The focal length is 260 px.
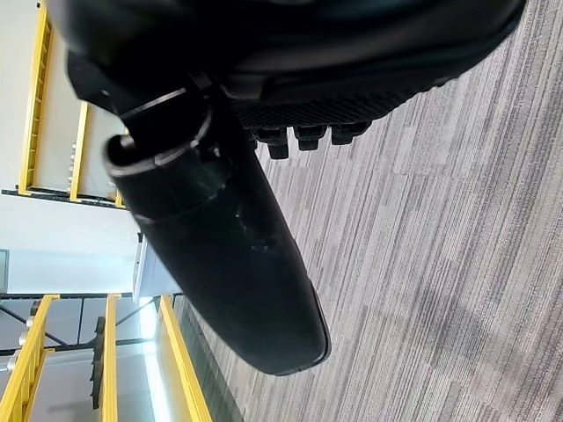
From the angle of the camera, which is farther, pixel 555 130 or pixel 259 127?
pixel 555 130

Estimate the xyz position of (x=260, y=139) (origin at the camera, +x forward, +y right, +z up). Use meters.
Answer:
(0.100, -0.008, 0.030)

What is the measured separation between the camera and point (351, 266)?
0.82 metres

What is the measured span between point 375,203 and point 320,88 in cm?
77.1

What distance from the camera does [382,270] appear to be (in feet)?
2.39

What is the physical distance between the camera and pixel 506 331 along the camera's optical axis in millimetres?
493

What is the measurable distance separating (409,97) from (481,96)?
690mm

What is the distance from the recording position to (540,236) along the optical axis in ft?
1.54

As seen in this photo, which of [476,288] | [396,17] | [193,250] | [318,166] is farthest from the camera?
[318,166]

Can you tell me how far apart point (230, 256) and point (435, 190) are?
687 mm

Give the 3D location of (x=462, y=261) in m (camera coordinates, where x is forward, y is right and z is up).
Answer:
(0.570, 0.388, -0.092)

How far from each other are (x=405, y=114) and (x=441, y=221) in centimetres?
31.4

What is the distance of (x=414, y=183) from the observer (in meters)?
0.68

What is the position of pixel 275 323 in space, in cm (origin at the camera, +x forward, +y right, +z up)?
(8.5, -0.2, -3.4)

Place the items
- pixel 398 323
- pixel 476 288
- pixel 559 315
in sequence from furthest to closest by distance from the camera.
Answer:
pixel 398 323 > pixel 476 288 > pixel 559 315

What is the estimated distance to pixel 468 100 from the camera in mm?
594

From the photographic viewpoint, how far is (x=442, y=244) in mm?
607

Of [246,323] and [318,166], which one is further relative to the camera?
[318,166]

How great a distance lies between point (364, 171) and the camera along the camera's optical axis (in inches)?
32.66

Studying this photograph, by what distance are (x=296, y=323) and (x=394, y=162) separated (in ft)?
2.45

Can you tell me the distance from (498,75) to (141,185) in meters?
0.74

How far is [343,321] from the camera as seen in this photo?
0.82 m

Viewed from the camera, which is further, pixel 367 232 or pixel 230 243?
pixel 367 232
